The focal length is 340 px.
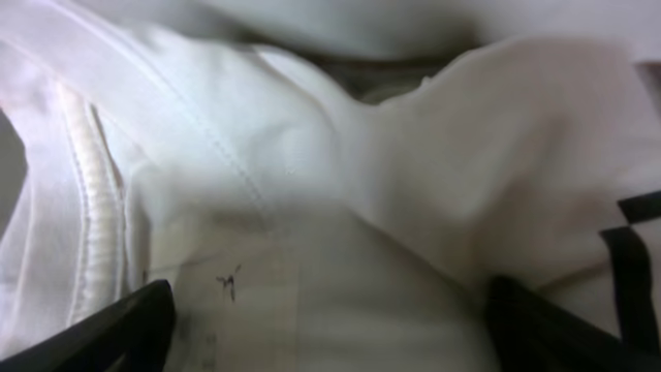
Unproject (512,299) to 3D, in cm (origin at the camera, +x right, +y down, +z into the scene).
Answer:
(4.7, 2.9, 8.4)

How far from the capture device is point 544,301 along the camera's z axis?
76 millimetres

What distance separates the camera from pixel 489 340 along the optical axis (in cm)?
9.1

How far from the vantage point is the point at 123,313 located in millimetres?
74

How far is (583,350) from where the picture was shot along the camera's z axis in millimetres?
62

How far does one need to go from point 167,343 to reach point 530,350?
0.094m

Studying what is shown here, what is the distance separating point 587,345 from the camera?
0.062 m

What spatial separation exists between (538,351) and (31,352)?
102mm

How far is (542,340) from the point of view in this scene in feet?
0.240

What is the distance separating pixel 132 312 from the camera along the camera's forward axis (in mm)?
77

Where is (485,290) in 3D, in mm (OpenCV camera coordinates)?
(46, 31, 97)

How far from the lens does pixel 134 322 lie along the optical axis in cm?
7.7

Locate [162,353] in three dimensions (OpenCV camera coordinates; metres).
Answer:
(-0.045, 0.046, 0.090)

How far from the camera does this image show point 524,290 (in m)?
0.082
